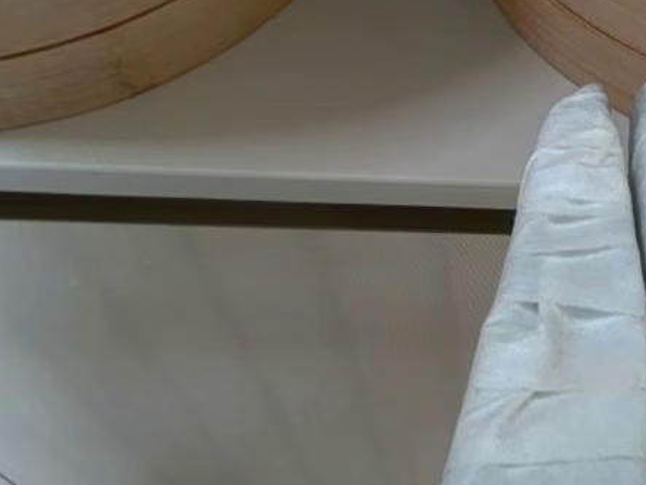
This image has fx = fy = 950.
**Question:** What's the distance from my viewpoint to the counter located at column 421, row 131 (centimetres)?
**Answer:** 25.8 centimeters

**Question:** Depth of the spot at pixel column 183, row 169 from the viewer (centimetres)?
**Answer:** 26.7 centimeters

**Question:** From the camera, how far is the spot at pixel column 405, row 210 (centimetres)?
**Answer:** 27.3 centimeters

